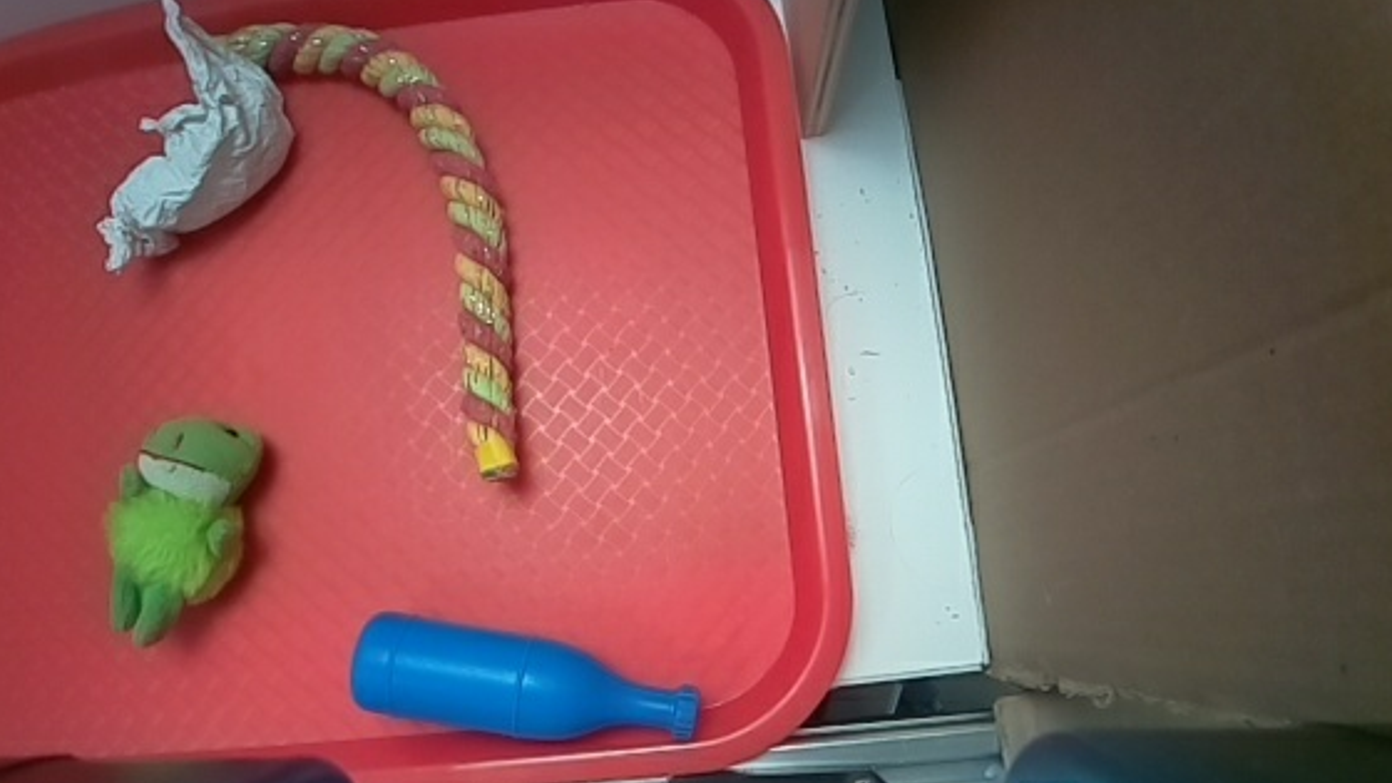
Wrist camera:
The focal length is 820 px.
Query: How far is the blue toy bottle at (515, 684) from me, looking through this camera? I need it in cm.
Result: 26 cm
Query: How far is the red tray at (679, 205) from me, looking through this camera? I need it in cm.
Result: 30 cm
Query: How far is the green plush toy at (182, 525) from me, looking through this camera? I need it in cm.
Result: 26 cm
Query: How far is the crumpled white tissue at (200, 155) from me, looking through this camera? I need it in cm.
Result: 27 cm
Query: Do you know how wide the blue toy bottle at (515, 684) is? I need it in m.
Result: 0.03 m
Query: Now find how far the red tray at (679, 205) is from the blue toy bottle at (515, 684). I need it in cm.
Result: 18 cm
